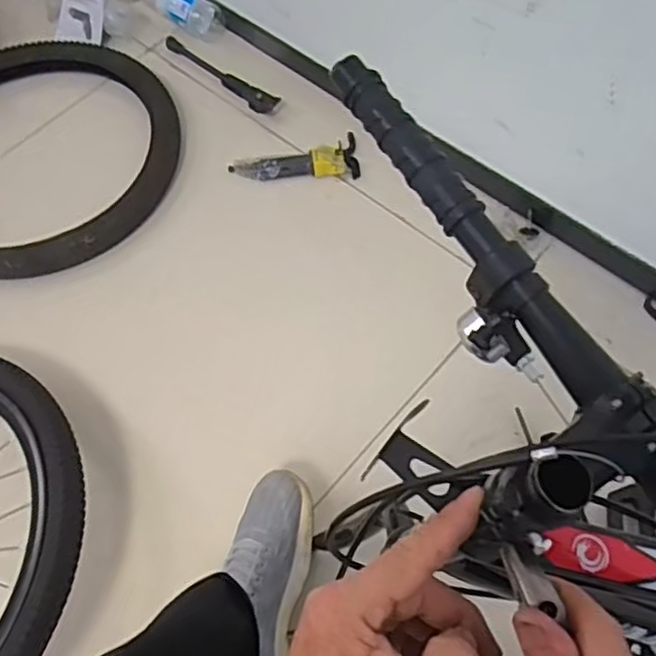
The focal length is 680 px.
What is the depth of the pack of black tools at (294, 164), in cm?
108.6
